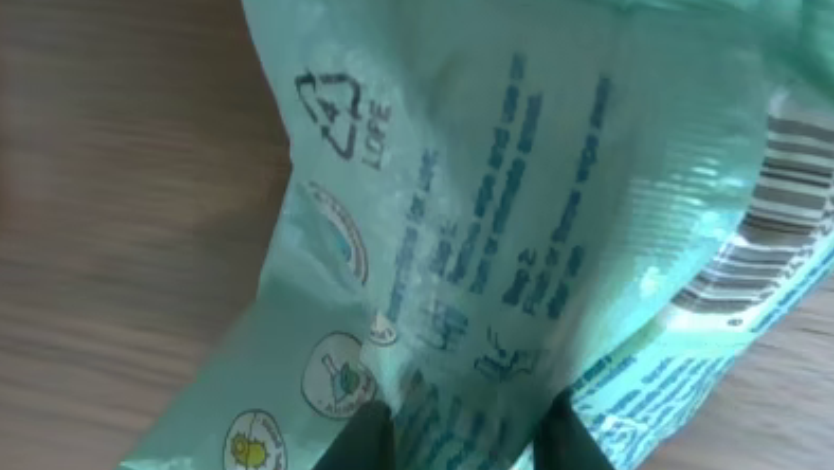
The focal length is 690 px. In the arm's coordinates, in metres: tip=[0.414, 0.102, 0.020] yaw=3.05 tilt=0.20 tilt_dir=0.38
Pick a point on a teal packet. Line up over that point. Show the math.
Teal packet: pixel (617, 117)
Going straight down, the gripper lands at: (455, 438)
Offset right in the image: about 0.017 m
Offset up in the image: about 0.049 m
Image right, in the arm's axes = (cos(yaw), sin(yaw)) = (cos(3.05), sin(3.05)) = (-0.996, 0.091)
Image up, in the arm's axes = (-sin(yaw), cos(yaw)) = (-0.091, -0.996)
Move = offset right * image right + offset up * image up = 0.017 * (-0.996, 0.091) + 0.049 * (-0.091, -0.996) = (-0.021, -0.047) m
Target = tip + move = (0.414, 0.102) + (-0.021, -0.047) = (0.393, 0.055) m
Distance to move = sqrt((-0.021)^2 + (-0.047)^2) = 0.051 m
Lined up already (within 0.02 m)? 0.051 >= 0.02, so no
